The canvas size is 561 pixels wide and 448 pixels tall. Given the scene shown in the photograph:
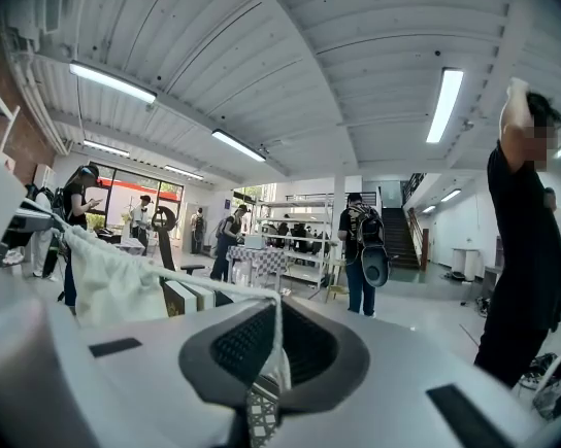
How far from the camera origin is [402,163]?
273.4cm

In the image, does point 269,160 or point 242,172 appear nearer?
point 269,160

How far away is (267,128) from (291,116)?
52.0 centimetres

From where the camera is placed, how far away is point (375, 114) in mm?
1751

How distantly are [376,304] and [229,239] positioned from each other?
9.856ft

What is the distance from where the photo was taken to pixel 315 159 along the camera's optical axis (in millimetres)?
3371

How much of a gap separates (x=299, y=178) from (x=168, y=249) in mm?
3754

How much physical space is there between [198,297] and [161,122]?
3360mm

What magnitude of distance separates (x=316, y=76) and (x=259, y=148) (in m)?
2.138

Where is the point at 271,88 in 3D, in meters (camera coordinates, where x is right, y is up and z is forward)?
(-0.116, 1.729, 1.590)

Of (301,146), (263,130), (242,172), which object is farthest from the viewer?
(242,172)

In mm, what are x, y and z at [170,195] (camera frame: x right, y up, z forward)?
(-3613, 933, 4464)

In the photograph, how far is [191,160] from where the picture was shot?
145.92 inches

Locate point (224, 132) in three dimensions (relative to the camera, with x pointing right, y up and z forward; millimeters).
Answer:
(-873, 1416, 2119)

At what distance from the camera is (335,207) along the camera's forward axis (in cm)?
349.5

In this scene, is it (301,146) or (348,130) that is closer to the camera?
(348,130)

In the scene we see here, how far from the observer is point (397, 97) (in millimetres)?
1333

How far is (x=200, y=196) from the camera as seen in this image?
4819 millimetres

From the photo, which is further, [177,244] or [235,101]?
[177,244]

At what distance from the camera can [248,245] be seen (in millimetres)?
2592

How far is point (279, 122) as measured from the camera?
7.436ft

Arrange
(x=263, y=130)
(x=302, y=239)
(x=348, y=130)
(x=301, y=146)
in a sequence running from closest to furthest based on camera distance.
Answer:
(x=348, y=130) < (x=263, y=130) < (x=301, y=146) < (x=302, y=239)

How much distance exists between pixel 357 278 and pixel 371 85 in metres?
2.387
